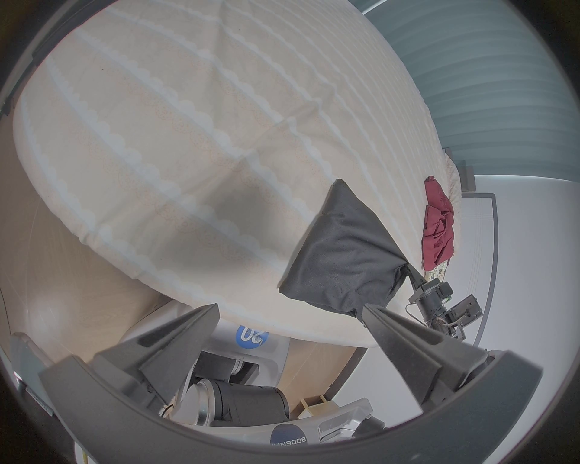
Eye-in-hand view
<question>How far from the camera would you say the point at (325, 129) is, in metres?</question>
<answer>Around 0.21 m</answer>
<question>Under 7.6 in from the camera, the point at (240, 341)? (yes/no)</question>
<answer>No</answer>
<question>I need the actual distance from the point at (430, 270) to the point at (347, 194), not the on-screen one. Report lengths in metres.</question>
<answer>Around 0.61 m</answer>
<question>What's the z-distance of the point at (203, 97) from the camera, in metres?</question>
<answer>Around 0.13 m</answer>
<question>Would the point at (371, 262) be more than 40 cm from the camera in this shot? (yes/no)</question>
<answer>No</answer>
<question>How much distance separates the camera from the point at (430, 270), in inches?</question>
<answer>Around 20 in</answer>
